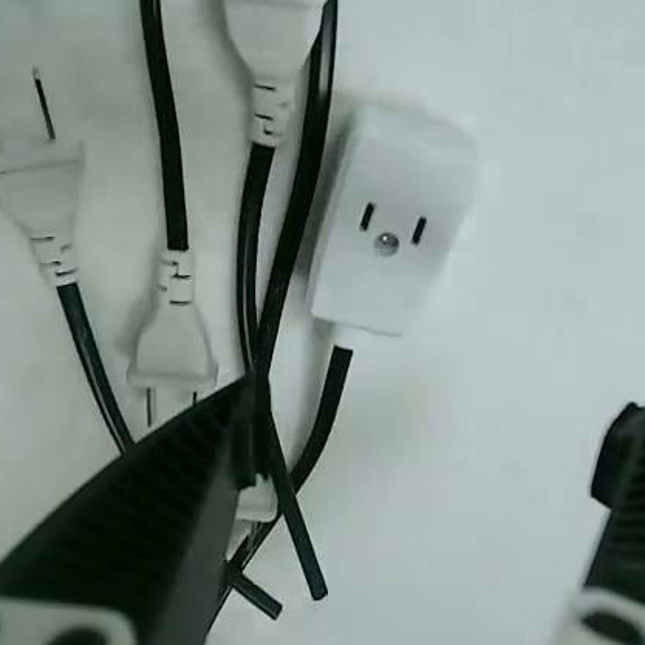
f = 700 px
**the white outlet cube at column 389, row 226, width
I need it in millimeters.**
31 millimetres.

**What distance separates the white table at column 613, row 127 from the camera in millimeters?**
165 millimetres.

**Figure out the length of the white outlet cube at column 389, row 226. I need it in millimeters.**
55 millimetres.

